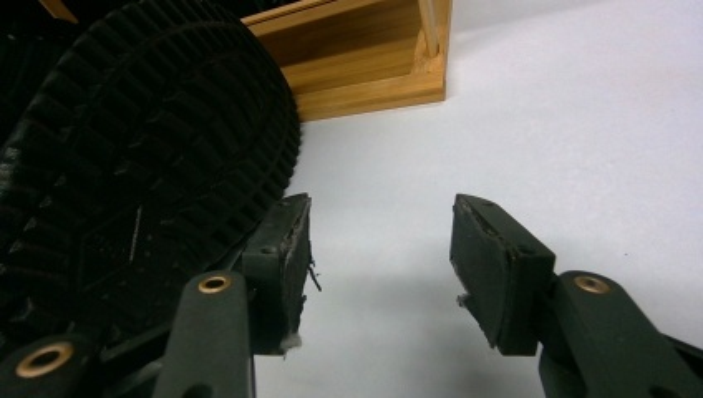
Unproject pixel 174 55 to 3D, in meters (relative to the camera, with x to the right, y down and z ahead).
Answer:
(-0.073, -0.059, 0.149)

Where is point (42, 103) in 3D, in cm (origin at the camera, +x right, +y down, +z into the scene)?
(-9.5, -2.9, 11.0)

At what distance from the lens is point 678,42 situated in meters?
0.178

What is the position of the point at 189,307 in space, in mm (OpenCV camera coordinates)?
(-28, 19, 62)

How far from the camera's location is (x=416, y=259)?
145 mm

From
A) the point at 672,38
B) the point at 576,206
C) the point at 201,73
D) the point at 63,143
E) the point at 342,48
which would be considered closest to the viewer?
the point at 63,143

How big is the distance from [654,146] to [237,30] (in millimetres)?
199

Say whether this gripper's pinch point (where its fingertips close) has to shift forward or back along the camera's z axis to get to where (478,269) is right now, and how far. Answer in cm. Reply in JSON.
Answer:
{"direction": "back", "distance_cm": 2.9}

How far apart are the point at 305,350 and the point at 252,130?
10.7 cm

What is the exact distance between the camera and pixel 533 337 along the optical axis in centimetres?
7.2

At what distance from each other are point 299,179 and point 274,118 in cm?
3.6

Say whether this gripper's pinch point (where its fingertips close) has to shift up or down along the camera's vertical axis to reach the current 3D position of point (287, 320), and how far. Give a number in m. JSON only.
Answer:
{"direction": "down", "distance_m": 0.019}

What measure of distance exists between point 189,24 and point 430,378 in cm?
17.4

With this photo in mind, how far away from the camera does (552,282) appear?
0.224 feet

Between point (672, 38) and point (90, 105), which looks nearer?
point (90, 105)

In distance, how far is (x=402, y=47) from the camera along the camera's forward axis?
259 millimetres

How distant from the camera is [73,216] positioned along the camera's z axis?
0.374 ft

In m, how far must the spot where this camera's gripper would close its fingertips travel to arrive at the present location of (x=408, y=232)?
0.046

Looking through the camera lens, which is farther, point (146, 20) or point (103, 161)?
point (146, 20)

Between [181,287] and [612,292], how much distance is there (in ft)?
0.468

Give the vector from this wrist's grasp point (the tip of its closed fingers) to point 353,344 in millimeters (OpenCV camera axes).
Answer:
(-8, 46, 18)

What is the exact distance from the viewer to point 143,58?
137mm

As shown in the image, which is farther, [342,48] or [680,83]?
[342,48]

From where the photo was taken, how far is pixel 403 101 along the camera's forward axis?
21.5 cm

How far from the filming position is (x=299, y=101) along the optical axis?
0.811 feet

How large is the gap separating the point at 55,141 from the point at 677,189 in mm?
210

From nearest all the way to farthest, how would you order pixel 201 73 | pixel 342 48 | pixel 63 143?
1. pixel 63 143
2. pixel 201 73
3. pixel 342 48
